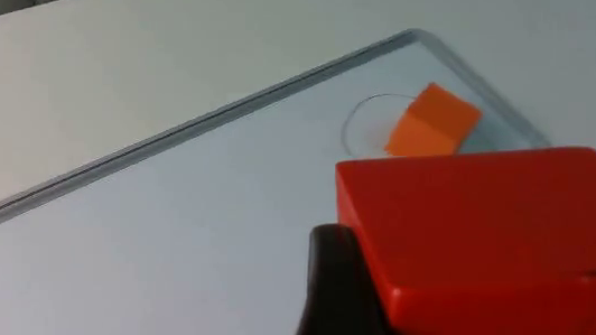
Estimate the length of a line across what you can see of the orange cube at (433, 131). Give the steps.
Physical span ≈ 5.0 cm
Edges: (405, 112), (458, 148)
Span in pixels = sqrt((458 - 405)^2 + (148 - 112)^2) = 64 px
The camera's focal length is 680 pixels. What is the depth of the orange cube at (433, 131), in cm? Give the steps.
Depth = focal length * physical span / span in pixels = 680 * 5.0 / 64 = 53.1 cm
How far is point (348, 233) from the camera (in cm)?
11.1
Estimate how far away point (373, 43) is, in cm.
70.8
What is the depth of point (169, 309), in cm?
46.6
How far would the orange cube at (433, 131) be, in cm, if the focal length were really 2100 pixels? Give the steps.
Depth = focal length * physical span / span in pixels = 2100 * 5.0 / 64 = 164.1 cm
